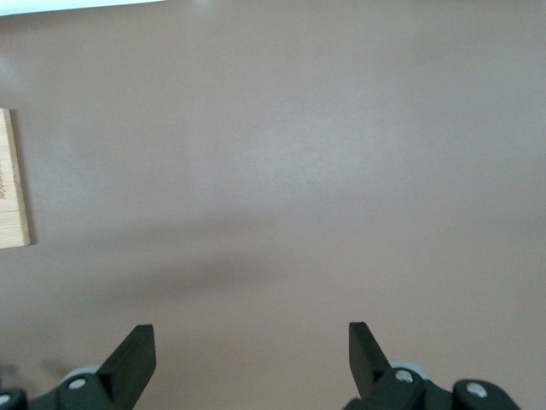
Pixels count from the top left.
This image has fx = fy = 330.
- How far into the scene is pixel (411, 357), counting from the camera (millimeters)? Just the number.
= 631
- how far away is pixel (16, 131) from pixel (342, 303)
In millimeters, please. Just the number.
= 660
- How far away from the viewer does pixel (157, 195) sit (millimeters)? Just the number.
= 591
